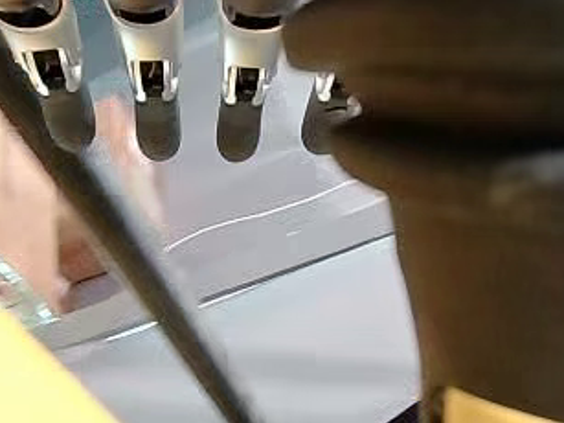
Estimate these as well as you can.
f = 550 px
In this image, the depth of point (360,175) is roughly 0.064m.
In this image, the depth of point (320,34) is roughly 0.063m.
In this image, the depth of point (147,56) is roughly 0.155m.
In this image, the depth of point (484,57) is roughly 0.050m.
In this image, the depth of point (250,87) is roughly 0.161m.
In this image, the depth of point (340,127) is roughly 0.067m.
